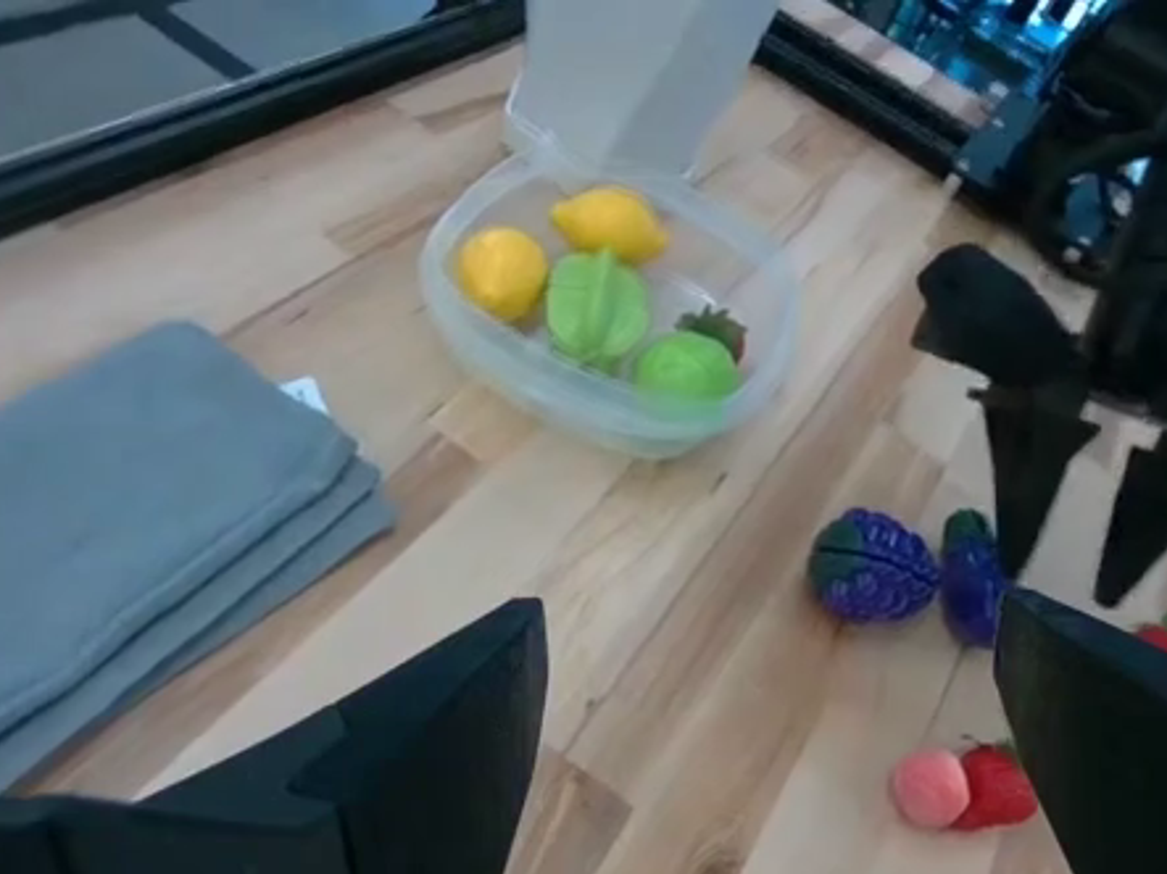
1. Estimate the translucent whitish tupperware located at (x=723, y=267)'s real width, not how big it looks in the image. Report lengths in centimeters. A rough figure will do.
18 cm.
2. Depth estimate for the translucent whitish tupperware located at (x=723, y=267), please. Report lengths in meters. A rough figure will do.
0.52 m.
